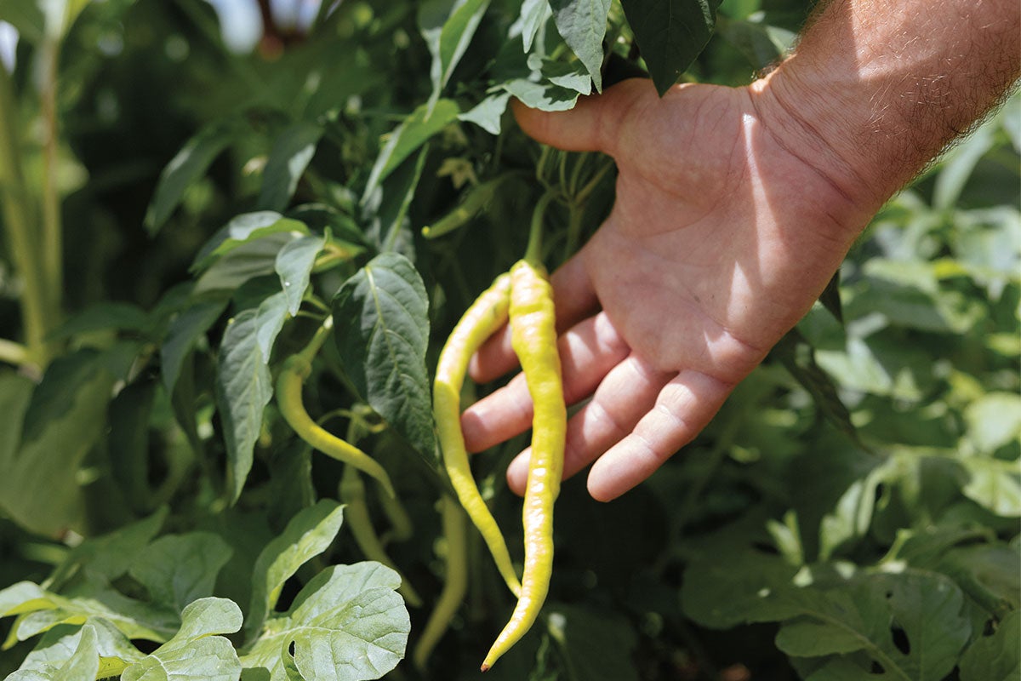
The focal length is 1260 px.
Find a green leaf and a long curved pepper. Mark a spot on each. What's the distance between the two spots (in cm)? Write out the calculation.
Green leaf: at (388, 345), depth ≈ 49.6 cm
Long curved pepper: at (543, 442), depth ≈ 51.2 cm
Difference across the image ≈ 7.3 cm
Depth difference = 51.2 - 49.6 = 1.6 cm
Distance = sqrt(difference across the image^2 + depth difference^2) = sqrt(7.3^2 + 1.6^2) = 7.5 cm
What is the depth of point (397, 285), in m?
0.50
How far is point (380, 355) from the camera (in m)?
0.50
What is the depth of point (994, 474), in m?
0.63
